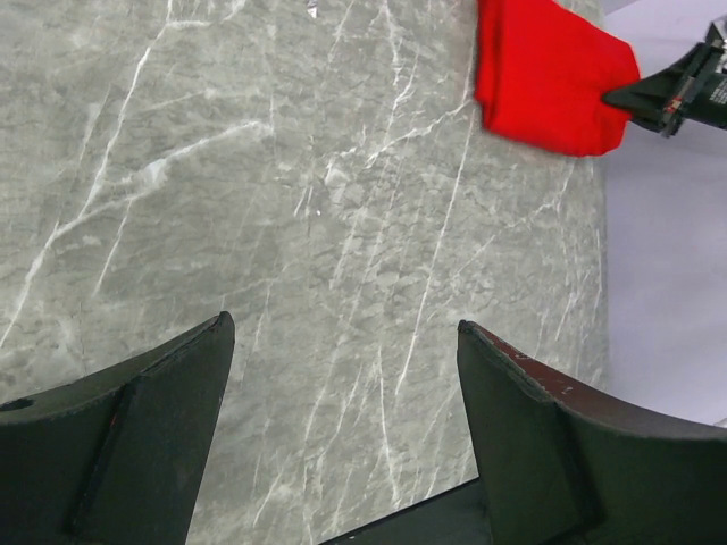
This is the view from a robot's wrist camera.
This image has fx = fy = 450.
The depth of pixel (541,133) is 21 inches.
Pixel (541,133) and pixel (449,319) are 11 inches apart.
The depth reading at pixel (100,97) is 10 inches.
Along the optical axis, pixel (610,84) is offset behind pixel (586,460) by 21 inches.
